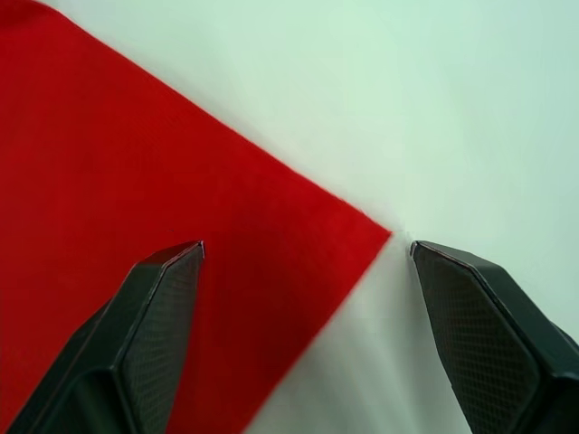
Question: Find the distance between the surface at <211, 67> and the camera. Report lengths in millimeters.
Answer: 130mm

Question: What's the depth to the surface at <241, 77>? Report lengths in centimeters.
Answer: 12.7cm

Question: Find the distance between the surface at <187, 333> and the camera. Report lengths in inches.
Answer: 3.2in

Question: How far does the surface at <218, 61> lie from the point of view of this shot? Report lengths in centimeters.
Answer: 13.1cm

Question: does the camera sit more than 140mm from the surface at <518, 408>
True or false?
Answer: false

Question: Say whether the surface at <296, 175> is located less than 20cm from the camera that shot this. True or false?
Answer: true

